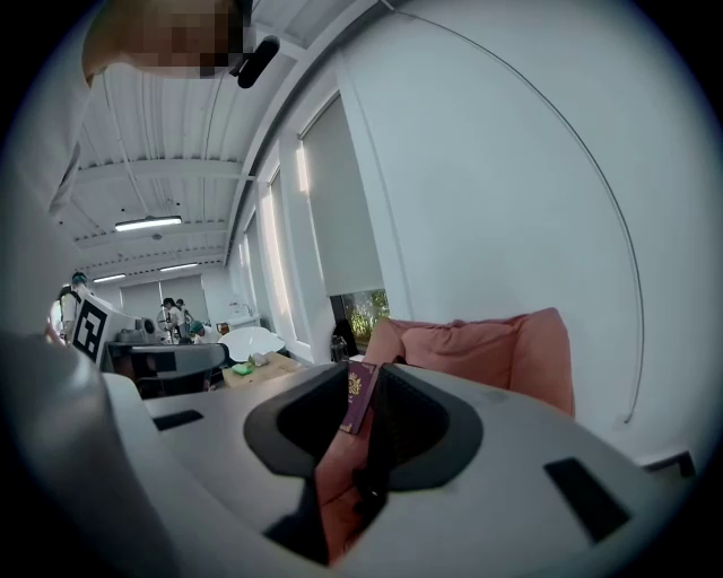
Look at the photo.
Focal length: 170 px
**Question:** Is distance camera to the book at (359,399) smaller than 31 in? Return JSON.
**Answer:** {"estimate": true}

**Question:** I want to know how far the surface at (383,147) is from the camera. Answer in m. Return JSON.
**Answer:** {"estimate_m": 0.623}

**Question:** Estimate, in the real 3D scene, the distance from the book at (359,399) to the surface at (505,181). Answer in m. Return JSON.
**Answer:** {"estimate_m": 0.792}

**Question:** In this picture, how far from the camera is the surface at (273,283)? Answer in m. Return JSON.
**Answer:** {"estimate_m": 2.028}

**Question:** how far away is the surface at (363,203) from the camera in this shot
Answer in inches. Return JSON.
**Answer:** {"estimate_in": 38.6}

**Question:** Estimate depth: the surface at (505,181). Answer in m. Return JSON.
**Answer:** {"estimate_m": 0.365}

